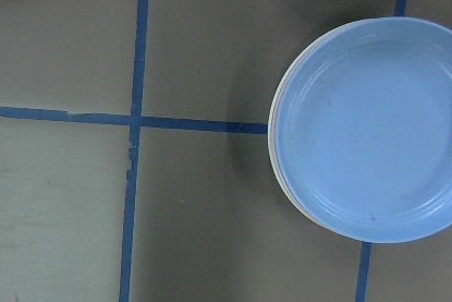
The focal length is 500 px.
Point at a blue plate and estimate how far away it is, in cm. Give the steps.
Position in the image: (387, 113)
Edges: (385, 17), (385, 241)
Size in pixels = 241 - 17 = 224 px
True size ~ 20.4 cm
Distance from the camera = focal length * true size / size in pixels = 500 * 20.4 / 224 = 45.5 cm
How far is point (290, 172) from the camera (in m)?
0.477
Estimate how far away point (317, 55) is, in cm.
45.5
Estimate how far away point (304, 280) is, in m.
0.511
